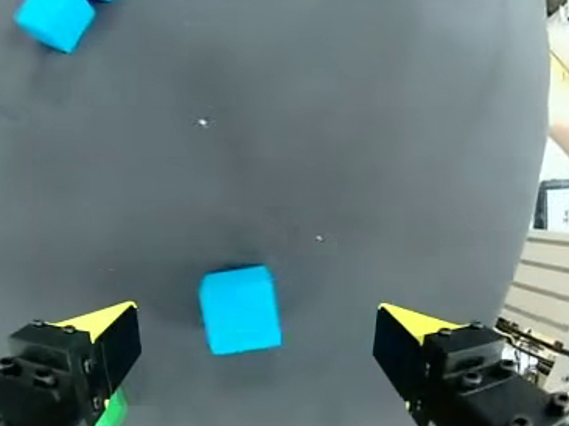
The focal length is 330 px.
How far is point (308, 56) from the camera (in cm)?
16.3
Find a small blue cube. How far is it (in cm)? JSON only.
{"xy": [241, 310], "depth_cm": 12.6}
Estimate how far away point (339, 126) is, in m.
0.163
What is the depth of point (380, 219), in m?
0.162
